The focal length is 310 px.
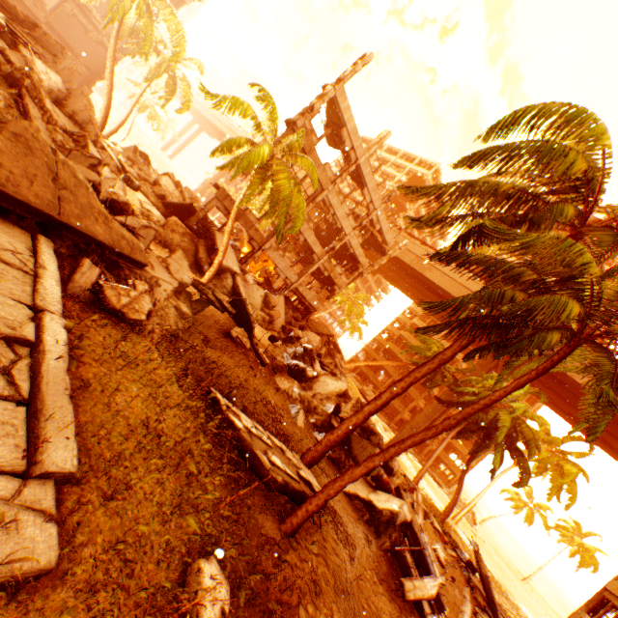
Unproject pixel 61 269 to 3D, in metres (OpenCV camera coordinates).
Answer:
(-4.87, -0.77, 6.07)

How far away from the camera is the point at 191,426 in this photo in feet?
18.8

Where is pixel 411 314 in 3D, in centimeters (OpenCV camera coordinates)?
(2084, 108, 6262)

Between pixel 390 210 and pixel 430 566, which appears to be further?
pixel 390 210

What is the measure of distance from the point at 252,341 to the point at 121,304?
27.5ft

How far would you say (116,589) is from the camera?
9.46 feet

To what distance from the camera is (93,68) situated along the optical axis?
35031mm

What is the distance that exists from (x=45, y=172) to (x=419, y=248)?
124 feet

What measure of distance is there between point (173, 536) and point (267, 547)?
289cm

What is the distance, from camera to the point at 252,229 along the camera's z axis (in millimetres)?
20578

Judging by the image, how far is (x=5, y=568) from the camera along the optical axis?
7.41 ft

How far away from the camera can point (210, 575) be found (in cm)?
390

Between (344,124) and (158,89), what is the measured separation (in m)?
19.9

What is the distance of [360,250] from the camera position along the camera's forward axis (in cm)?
2786

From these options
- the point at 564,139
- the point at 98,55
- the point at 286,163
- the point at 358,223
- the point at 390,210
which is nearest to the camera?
the point at 564,139

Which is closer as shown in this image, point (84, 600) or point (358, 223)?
point (84, 600)

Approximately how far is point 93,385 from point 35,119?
7.85 meters

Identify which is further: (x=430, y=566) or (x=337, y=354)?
(x=337, y=354)

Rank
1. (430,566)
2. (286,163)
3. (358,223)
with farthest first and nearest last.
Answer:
(358,223)
(286,163)
(430,566)

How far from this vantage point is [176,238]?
16484mm

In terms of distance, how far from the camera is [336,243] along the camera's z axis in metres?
25.8

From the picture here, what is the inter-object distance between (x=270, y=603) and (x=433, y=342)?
2582 centimetres

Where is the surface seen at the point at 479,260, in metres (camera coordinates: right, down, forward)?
(3.56, -1.02, 6.46)
